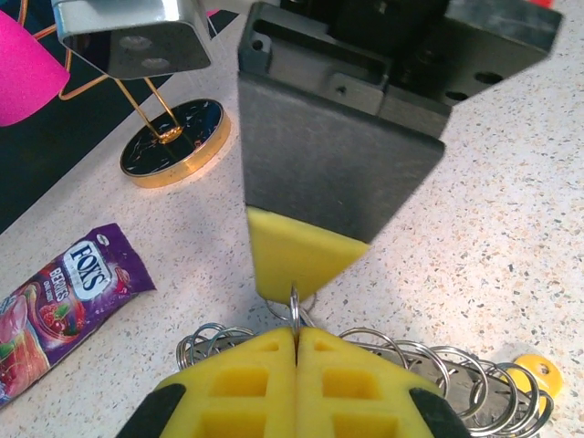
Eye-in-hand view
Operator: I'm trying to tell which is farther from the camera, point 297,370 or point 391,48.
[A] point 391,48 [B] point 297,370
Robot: [A]
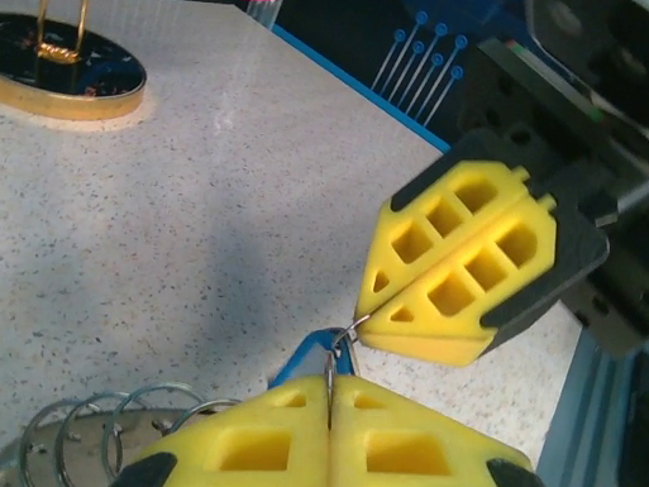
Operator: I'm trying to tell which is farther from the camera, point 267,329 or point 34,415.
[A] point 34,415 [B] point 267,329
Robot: [B]
